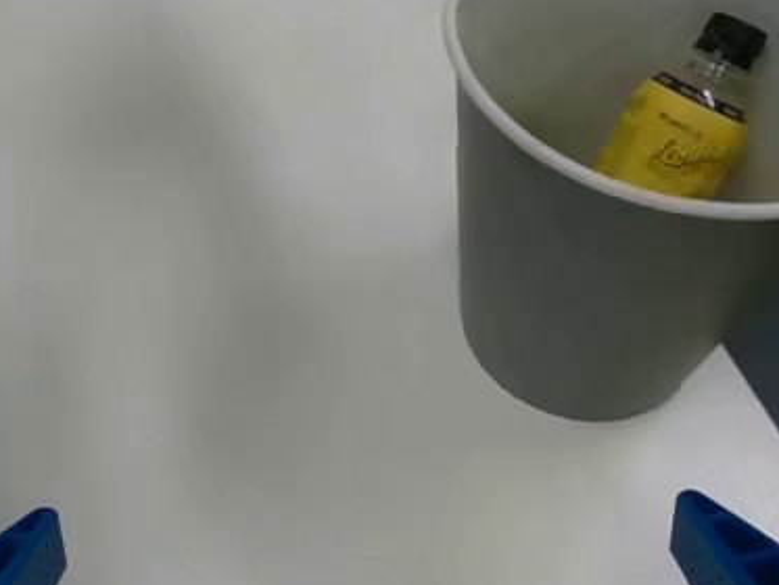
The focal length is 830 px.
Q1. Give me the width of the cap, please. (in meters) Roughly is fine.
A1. 0.02 metres.

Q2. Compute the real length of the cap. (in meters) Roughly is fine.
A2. 0.03 metres.

